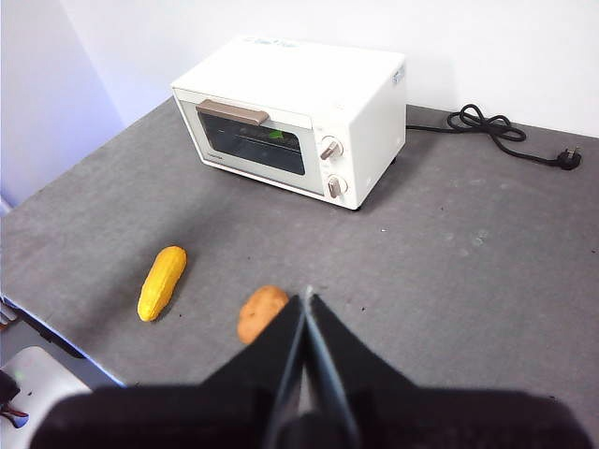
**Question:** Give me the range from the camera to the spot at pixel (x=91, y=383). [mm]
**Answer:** approximately 602 millimetres

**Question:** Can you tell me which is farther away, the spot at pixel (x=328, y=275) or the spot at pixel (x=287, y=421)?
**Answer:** the spot at pixel (x=328, y=275)

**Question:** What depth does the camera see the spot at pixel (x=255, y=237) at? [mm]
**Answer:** approximately 740 millimetres

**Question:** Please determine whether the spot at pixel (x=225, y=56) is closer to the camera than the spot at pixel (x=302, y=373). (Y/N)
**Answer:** N

